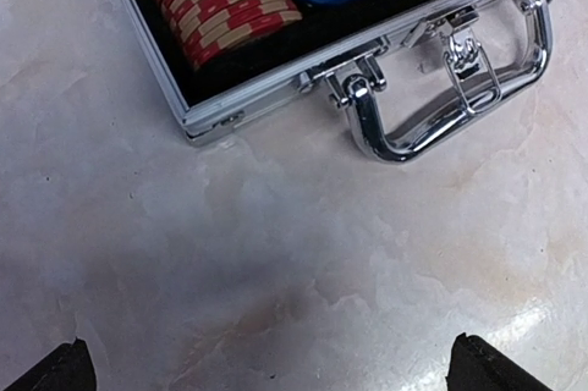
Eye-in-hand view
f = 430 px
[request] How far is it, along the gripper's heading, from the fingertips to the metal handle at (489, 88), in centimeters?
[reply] Moving straight along its axis, the tool tip reaches the level of the metal handle at (489, 88) after 8.2 cm.
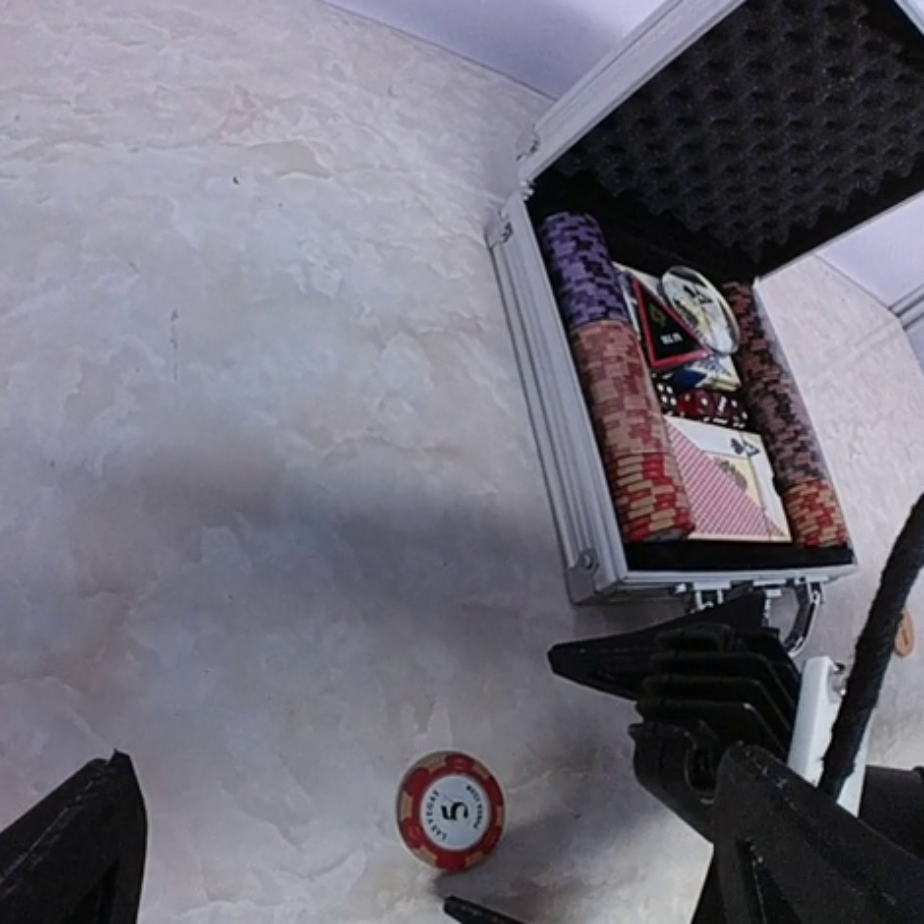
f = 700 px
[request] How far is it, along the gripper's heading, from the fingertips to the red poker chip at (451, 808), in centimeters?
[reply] Moving straight along its axis, the tool tip reaches the level of the red poker chip at (451, 808) after 7.6 cm.
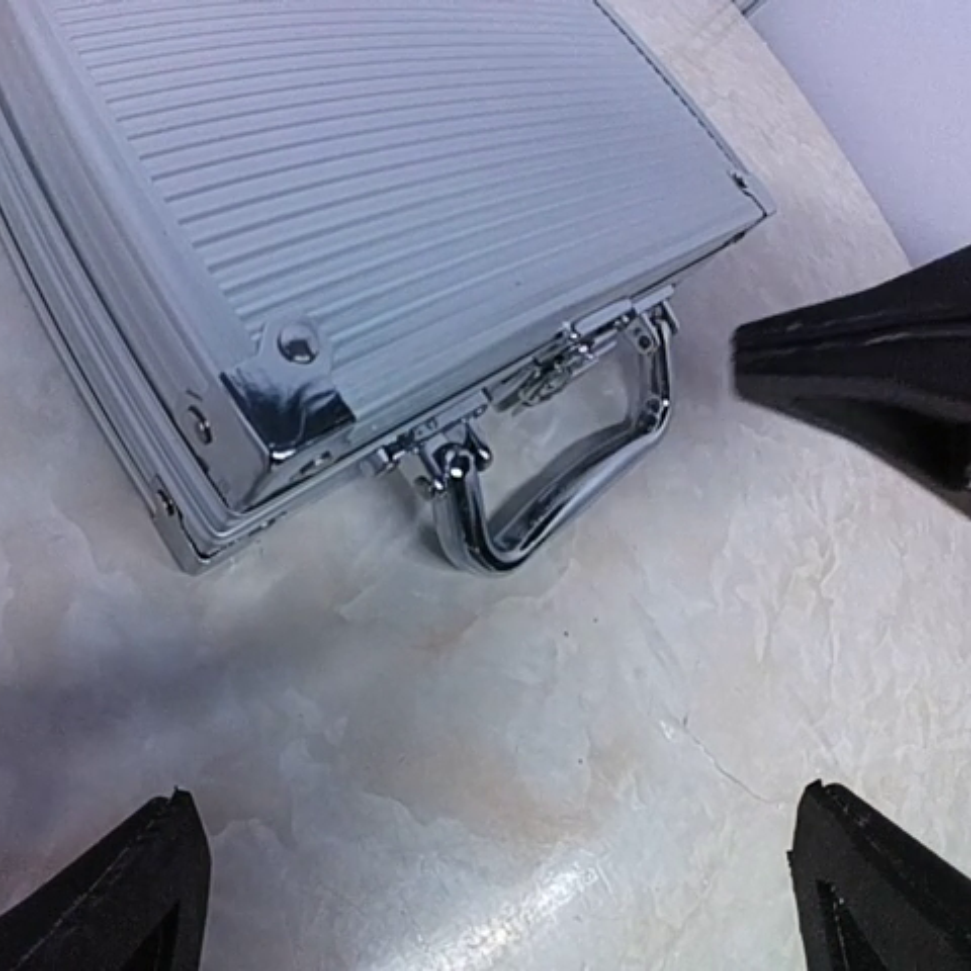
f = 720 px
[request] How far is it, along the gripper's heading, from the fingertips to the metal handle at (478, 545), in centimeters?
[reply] Moving straight along its axis, the tool tip reaches the level of the metal handle at (478, 545) after 7.6 cm.
